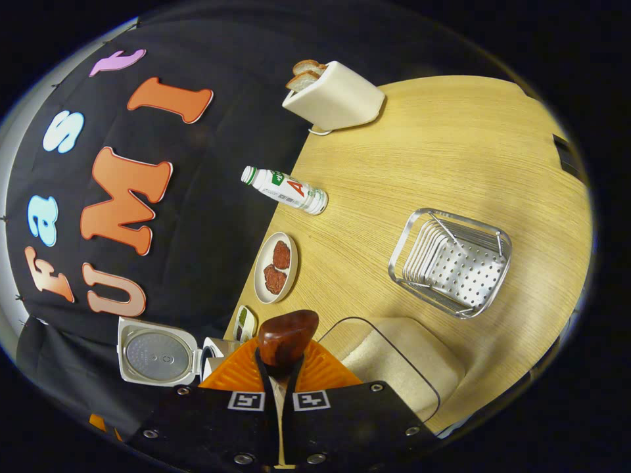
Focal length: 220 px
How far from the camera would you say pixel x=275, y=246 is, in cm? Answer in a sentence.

In camera coordinates, pixel x=275, y=246 has a depth of 57.3 centimetres.

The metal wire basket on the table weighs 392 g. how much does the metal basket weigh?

392 g

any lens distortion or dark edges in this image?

yes, fisheye distortion with black corners

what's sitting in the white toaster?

Slices of bread are sticking out of the toaster's top.

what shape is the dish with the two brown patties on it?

oval

